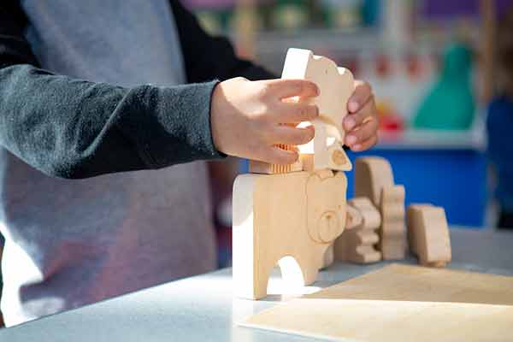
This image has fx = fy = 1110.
**Compute the depth of the point at (325,29) in camera coordinates. Answer in m.**
approx. 3.20 meters

**What's the depth to the notched wooden block at (359,233)? Answer in m.**
approx. 1.13 meters

**Estimate depth: the point at (182,270). Answer in m.**
approx. 1.22 meters

